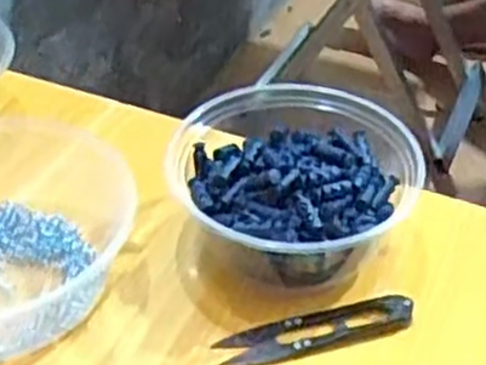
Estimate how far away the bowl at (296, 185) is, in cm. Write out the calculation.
Edge pixels: (166, 177), (425, 177)
Actual size: about 14.2 cm
Apparent size = 425 - 166 = 259 px
Focal length: about 850 px
Distance from the camera = focal length * actual size / apparent size = 850 * 14.2 / 259 = 46.6 cm
